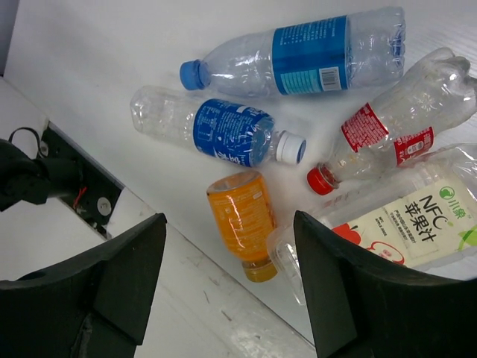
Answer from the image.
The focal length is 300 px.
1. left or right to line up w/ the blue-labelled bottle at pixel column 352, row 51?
right
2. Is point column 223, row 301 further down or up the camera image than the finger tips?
down
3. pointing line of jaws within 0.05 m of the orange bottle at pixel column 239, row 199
no
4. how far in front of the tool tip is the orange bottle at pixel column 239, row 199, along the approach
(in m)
0.091 m
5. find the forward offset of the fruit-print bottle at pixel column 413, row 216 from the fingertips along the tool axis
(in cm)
3.7 cm
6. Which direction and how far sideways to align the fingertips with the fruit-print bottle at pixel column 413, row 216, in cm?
right 13.4 cm
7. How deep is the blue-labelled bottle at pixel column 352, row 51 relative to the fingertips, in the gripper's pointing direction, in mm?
156 mm
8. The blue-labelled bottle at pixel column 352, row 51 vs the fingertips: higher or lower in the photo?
higher
